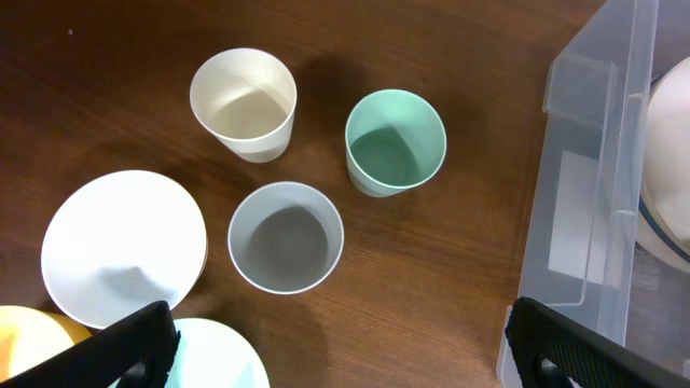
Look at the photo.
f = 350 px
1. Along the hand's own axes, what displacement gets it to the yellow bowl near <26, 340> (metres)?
0.254 left, 0.153 down, 0.126 forward
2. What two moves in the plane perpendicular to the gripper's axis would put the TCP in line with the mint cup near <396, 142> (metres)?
0.048 right, 0.031 down
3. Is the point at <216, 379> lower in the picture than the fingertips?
yes
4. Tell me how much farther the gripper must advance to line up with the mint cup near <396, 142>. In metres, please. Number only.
0.254
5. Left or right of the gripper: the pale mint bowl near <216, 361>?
left
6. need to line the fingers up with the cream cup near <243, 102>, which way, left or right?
left
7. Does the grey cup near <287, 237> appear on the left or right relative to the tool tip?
left
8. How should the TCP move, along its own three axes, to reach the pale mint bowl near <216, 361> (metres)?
0.110 left, 0.184 down, 0.131 forward
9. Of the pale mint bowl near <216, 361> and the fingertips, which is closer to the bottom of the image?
the pale mint bowl near <216, 361>
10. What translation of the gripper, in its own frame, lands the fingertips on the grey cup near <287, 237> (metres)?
0.054 left, 0.103 down, 0.199 forward
